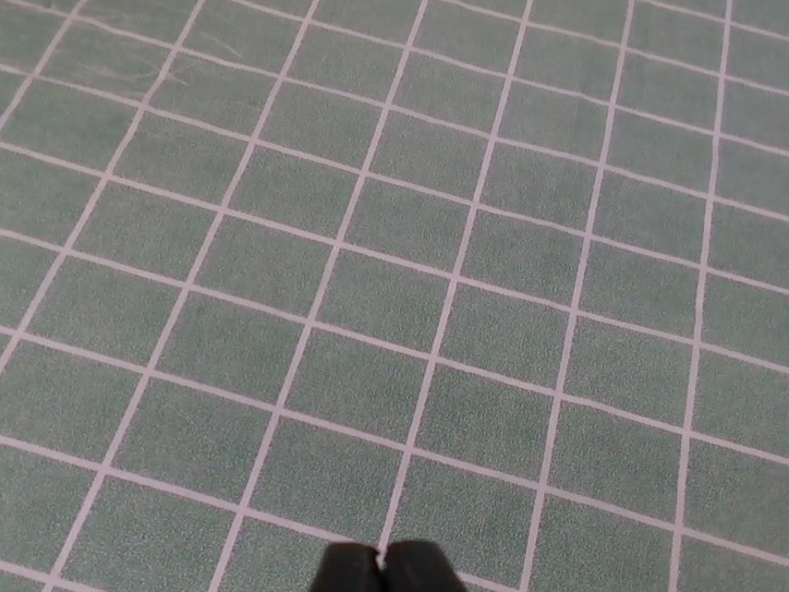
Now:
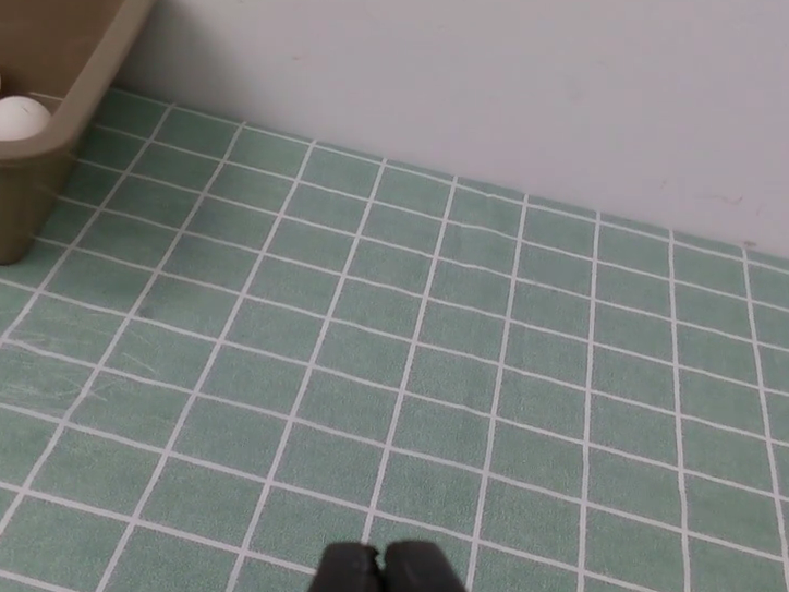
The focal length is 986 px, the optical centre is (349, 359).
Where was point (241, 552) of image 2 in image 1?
[335, 244]
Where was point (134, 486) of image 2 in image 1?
[221, 175]
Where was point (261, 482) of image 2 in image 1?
[355, 173]
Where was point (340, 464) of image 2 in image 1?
[441, 155]
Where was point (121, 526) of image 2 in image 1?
[209, 214]
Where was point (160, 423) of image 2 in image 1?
[246, 109]
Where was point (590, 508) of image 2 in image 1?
[715, 204]
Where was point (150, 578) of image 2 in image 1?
[242, 267]
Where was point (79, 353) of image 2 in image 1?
[154, 32]
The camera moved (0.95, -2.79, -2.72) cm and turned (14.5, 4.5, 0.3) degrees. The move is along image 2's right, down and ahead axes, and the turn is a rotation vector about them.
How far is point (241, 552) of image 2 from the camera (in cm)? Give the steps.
In image 1: (335, 244)
Lens distortion: small
With the camera's turn undone = (335, 244) rotated by (-14.5, -4.5, -0.3) degrees = (257, 495)
Parallax in y = 495 - 552 = -57 px
Pixels from centre = 495 - 359 = 136 px
Depth = (focal length * move down - pixels from centre * move ahead) / parallax = (986 * (-2.79) - 136 * (-2.72)) / (-57) = (-2750.94 - (-369.92)) / (-57) = -2381.02 / (-57) = 41.8 cm
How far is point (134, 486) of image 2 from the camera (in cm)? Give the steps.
In image 1: (221, 175)
Lens distortion: small
With the camera's turn undone = (221, 175) rotated by (-14.5, -4.5, -0.3) degrees = (143, 427)
Parallax in y = 427 - 486 = -59 px
Pixels from centre = 427 - 359 = 68 px
Depth = (focal length * move down - pixels from centre * move ahead) / parallax = (986 * (-2.79) - 68 * (-2.72)) / (-59) = (-2750.94 - (-184.96)) / (-59) = -2565.98 / (-59) = 43.5 cm
